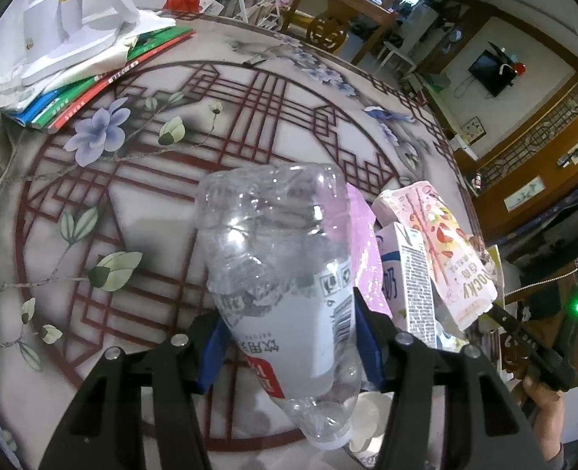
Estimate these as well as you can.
Query: Tell me if pixel (x=298, y=391) is farther away than pixel (x=423, y=297).
a: Yes b: No
Result: b
Query: Which object, pixel (x=137, y=180) or pixel (x=285, y=184), has more distance to the camera?
a: pixel (x=137, y=180) b: pixel (x=285, y=184)
Result: a
Query: Does the gap between the lens and pixel (x=400, y=67) exceed 1500 millimeters?
a: Yes b: No
Result: a
